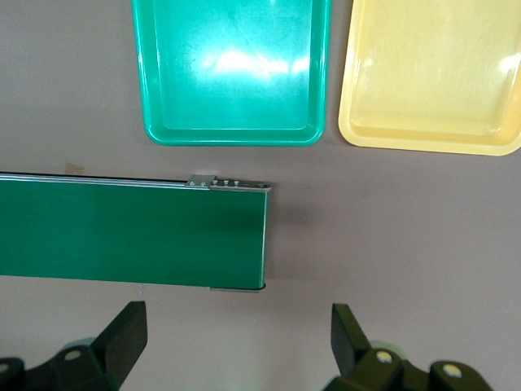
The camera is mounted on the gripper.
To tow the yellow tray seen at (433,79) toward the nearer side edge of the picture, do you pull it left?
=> no
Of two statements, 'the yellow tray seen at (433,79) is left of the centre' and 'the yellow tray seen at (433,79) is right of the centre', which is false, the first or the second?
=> the first
